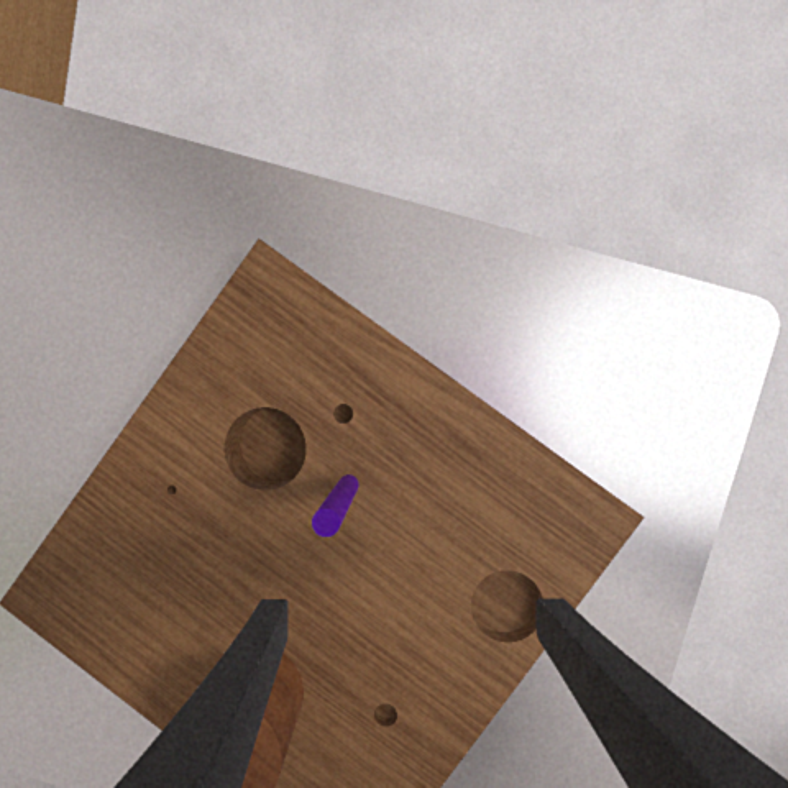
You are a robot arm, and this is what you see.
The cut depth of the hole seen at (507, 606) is 1 cm.
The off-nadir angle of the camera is 1°.
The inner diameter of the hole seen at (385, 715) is 1 cm.
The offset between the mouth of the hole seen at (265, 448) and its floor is 2 cm.
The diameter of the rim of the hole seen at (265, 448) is 4 cm.
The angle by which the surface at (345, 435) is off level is 0°.
